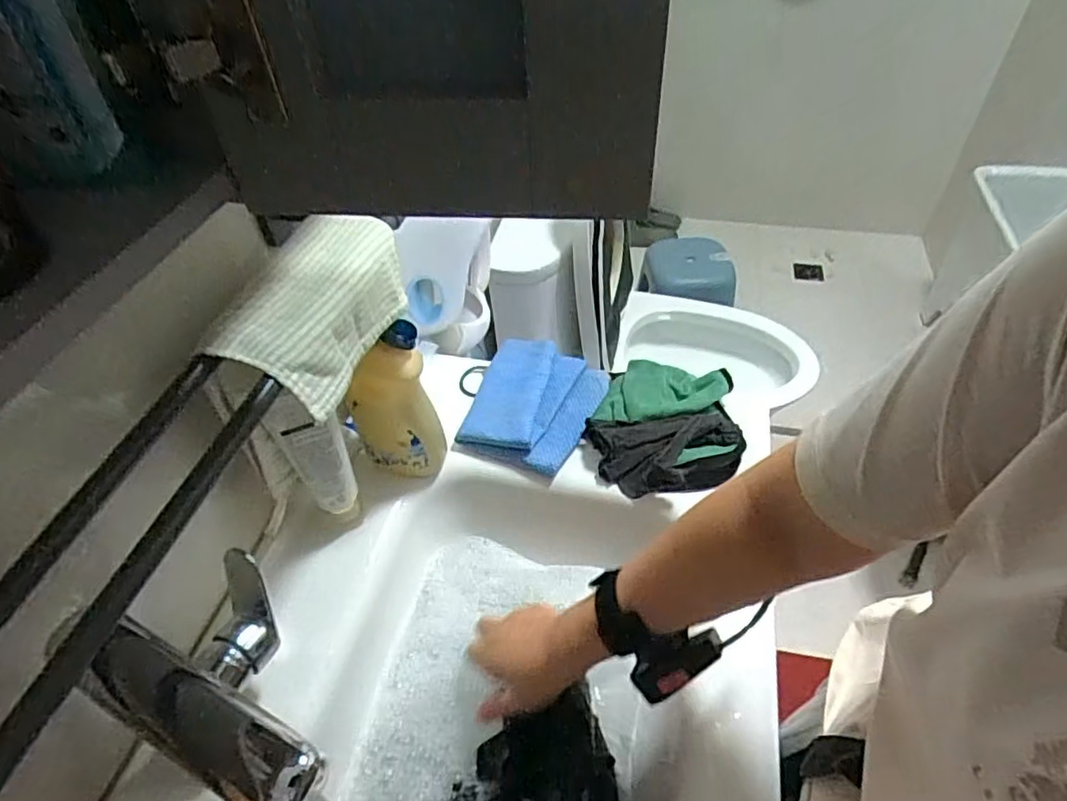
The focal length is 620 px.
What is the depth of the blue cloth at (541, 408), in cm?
70.0
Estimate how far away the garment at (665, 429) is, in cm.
66.9
